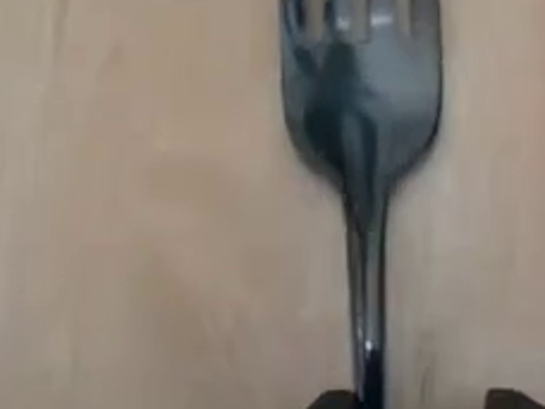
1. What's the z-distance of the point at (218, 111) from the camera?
113mm
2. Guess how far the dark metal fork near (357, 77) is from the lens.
105mm
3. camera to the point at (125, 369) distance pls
104mm
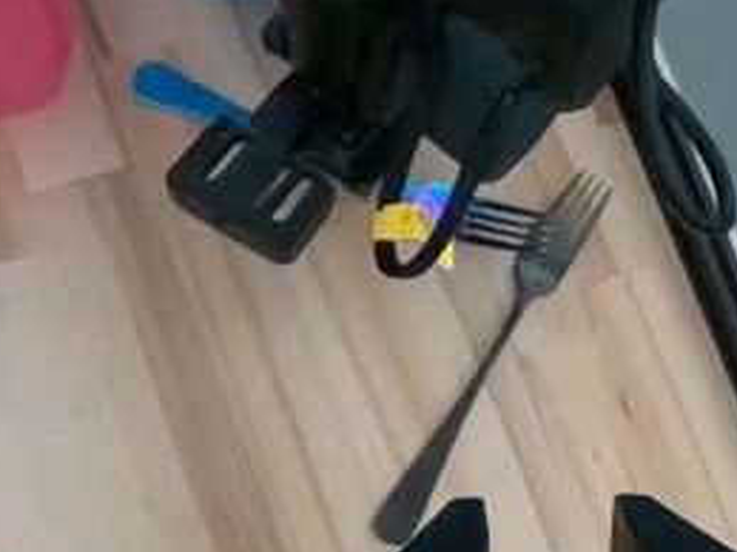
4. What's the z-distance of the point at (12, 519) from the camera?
384mm
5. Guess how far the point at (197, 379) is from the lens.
414mm
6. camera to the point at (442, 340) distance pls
443mm
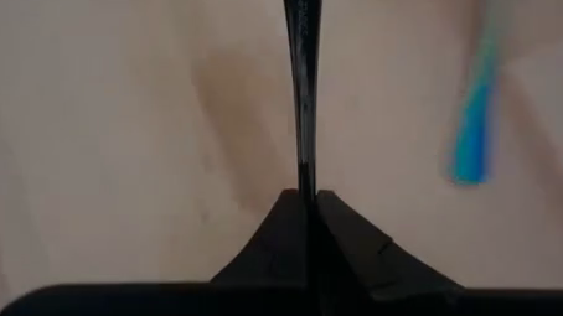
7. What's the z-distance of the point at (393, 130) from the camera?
185mm
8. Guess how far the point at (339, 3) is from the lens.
194mm
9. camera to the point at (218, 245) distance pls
178mm
